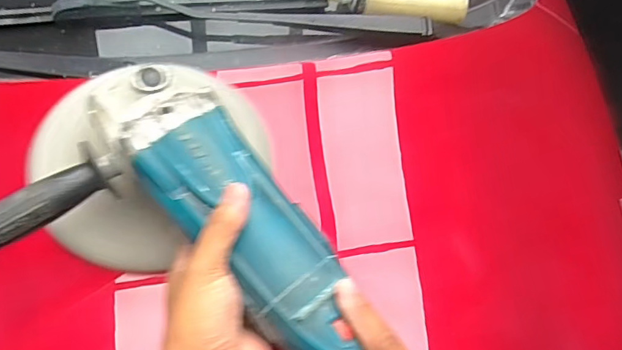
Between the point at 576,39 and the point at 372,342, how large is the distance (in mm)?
602

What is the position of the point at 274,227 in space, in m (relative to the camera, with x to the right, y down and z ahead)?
(-0.026, 0.038, 0.335)

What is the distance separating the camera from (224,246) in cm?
30.8

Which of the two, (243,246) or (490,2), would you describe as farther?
(490,2)

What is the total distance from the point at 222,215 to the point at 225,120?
0.09 m

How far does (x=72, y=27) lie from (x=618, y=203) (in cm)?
69.6

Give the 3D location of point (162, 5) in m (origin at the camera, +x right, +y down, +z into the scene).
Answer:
(-0.185, -0.210, 0.604)

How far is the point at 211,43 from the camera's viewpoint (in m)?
0.64

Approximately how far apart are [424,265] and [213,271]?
0.959ft

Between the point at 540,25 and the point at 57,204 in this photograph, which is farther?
the point at 540,25

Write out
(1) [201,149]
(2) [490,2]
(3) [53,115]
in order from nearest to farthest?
(1) [201,149], (3) [53,115], (2) [490,2]

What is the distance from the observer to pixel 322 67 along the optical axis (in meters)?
0.62

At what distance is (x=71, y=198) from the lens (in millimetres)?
355

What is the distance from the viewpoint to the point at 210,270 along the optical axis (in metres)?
0.30

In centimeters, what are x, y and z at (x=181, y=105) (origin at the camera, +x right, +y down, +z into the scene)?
(-9.8, -5.2, 36.1)

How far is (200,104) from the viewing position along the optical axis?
0.37 meters

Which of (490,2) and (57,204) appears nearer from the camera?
(57,204)

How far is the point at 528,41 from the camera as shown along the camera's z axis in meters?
0.64

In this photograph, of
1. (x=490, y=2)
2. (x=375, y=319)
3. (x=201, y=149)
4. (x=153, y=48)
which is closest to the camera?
(x=375, y=319)

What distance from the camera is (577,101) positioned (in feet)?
2.00

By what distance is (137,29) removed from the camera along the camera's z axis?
611mm

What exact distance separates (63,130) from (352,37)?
0.39m

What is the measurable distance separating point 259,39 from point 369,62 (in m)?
0.15
